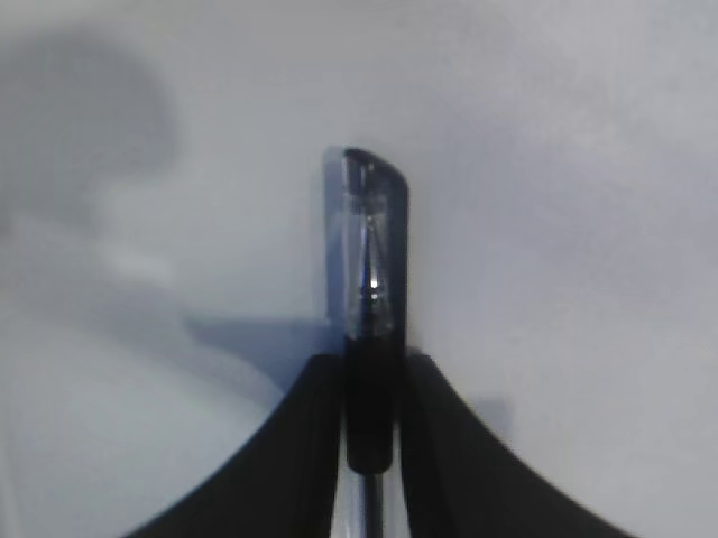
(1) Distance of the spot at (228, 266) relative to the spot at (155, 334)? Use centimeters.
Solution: It comes to 2.0 centimeters.
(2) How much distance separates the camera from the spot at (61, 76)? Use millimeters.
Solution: Close to 96 millimeters.
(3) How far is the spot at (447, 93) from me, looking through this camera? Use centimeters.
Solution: 10.0 centimeters or so.
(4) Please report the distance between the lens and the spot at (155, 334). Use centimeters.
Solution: Around 10.9 centimeters.
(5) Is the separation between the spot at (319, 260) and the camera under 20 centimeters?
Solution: Yep
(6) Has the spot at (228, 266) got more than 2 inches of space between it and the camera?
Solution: Yep
